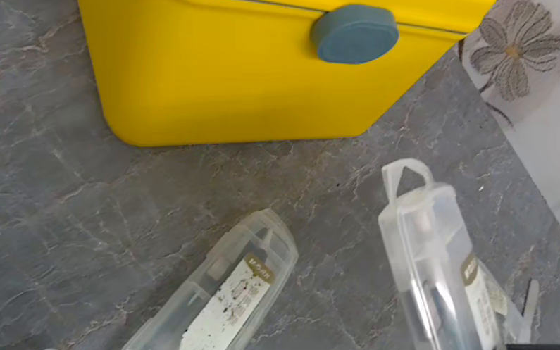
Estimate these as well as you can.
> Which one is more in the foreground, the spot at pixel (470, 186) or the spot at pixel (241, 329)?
The spot at pixel (241, 329)
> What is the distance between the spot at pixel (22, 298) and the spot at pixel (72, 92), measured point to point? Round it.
11 cm
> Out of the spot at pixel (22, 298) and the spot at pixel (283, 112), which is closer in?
The spot at pixel (22, 298)
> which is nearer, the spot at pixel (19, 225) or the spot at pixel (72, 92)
The spot at pixel (19, 225)
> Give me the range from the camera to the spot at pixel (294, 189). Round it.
33 cm
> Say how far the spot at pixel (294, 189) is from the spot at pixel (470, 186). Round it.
19 cm
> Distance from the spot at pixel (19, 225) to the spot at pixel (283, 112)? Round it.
15 cm
